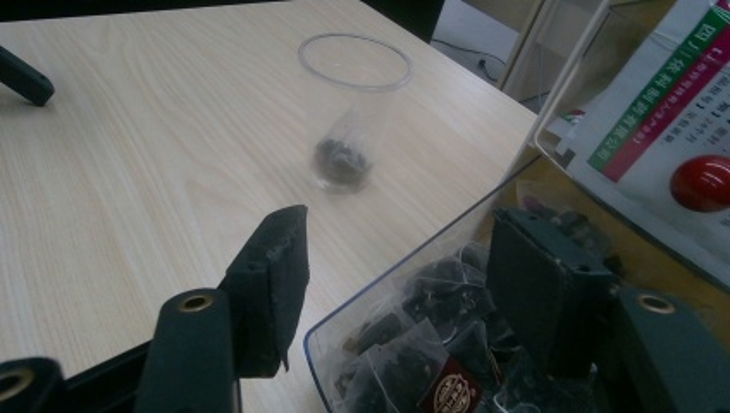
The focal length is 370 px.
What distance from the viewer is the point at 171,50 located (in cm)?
37.6

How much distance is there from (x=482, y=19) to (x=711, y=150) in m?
2.66

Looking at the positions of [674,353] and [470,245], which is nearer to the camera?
[674,353]

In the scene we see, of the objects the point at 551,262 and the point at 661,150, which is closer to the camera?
the point at 551,262

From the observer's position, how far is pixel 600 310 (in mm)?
69

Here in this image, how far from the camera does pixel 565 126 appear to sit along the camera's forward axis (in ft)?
0.51

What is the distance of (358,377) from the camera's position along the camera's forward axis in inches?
5.60

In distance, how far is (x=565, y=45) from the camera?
1377 millimetres

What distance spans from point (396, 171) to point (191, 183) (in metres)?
0.15

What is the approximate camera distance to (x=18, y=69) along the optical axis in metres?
0.27

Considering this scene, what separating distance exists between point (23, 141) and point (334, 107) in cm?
22.9

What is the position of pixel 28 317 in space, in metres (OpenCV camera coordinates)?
(-0.168, 0.055, 0.186)

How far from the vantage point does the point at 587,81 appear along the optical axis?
0.15 m

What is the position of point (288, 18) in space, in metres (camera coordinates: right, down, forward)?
(-0.097, -0.245, 0.479)

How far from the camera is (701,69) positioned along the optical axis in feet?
0.37

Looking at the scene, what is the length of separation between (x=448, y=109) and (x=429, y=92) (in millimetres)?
34

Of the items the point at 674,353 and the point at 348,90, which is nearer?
the point at 674,353
